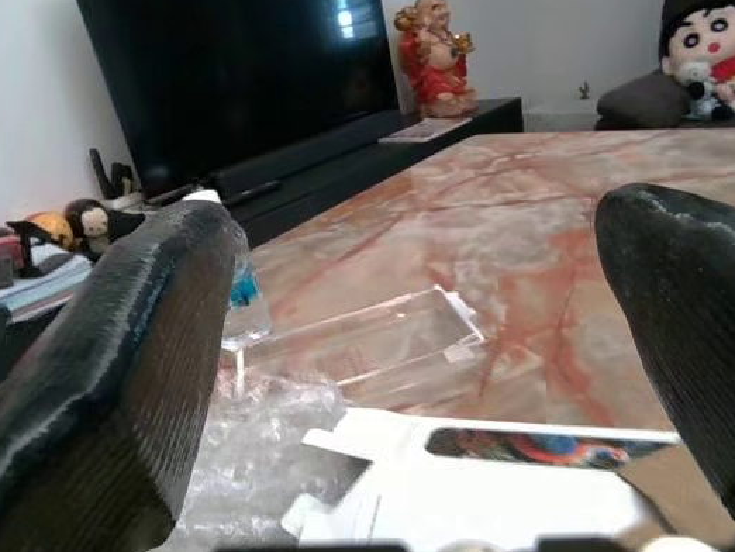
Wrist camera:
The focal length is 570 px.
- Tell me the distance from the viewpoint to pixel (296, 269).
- The camera sees pixel (296, 269) at a depth of 0.628 m.
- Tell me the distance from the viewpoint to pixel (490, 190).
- The camera sees pixel (490, 190) at a depth of 0.733 m.
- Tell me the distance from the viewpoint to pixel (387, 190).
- The camera sees pixel (387, 190) at a depth of 0.829 m.
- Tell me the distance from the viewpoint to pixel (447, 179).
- The camera sees pixel (447, 179) at a depth of 0.818 m.
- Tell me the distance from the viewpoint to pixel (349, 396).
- The camera sees pixel (349, 396) at a depth of 0.398 m.
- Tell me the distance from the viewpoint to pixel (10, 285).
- The camera sees pixel (10, 285) at a depth of 1.077 m.
